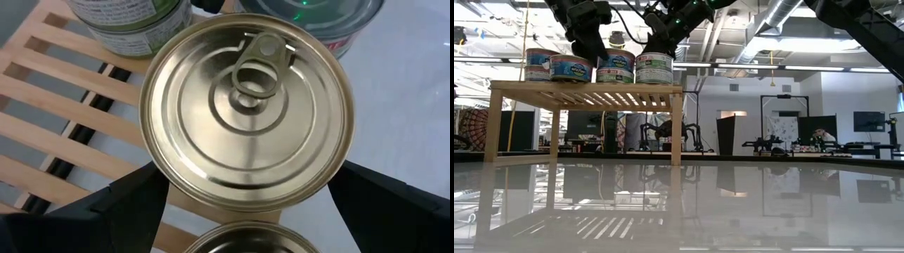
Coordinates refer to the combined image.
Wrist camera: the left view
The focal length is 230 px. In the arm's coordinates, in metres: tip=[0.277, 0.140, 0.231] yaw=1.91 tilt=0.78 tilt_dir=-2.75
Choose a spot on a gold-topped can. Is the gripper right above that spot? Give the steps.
Gold-topped can: pixel (246, 108)
Going straight down, the gripper lands at: (248, 167)
Offset right in the image ≈ -0.001 m
Offset up in the image ≈ 0.019 m
Image right, in the arm's axes = (cos(yaw), sin(yaw)) = (cos(1.91), sin(1.91)) = (-0.333, 0.943)
Image up, in the arm's axes = (-sin(yaw), cos(yaw)) = (-0.943, -0.333)
Move = offset right × image right + offset up × image up = -0.001 × (-0.333, 0.943) + 0.019 × (-0.943, -0.333) = (-0.018, -0.007) m
Target = tip + move = (0.277, 0.140) + (-0.018, -0.007) = (0.259, 0.133) m
Distance to move = √((-0.018)² + (-0.007)²) = 0.019 m
Lined up (within 0.02 m)? 0.019 < 0.02, so yes
